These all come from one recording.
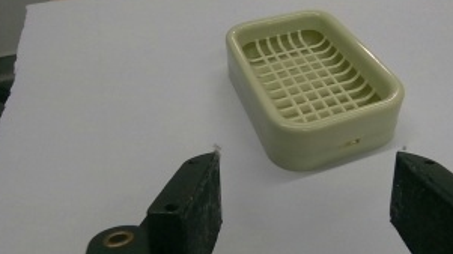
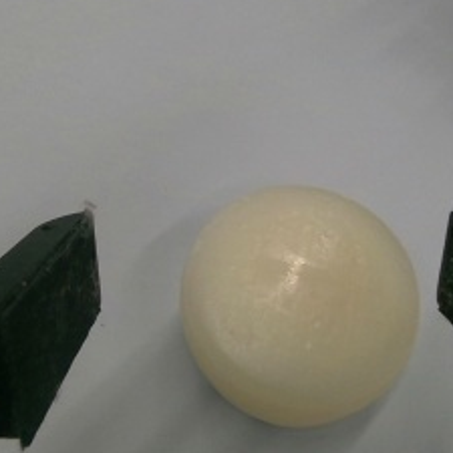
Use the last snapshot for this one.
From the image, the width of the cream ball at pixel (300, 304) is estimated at 63 millimetres.
